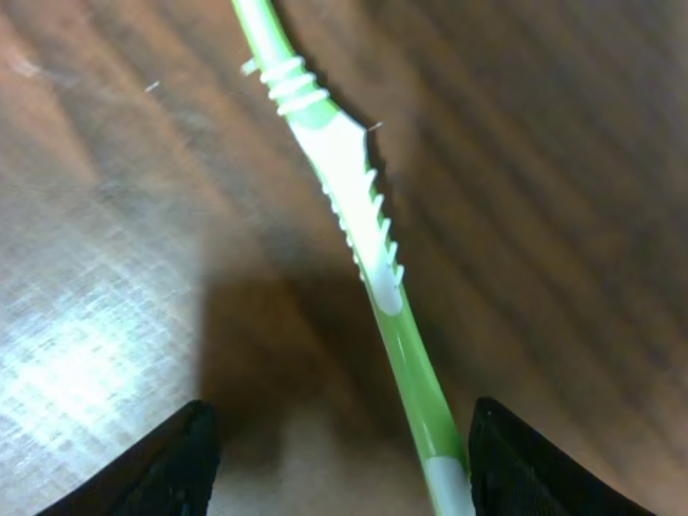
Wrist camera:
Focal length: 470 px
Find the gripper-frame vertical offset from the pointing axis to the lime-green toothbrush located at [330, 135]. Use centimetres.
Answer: 5.3 centimetres up.
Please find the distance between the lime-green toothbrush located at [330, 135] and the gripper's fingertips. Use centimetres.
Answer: 5.8 centimetres.
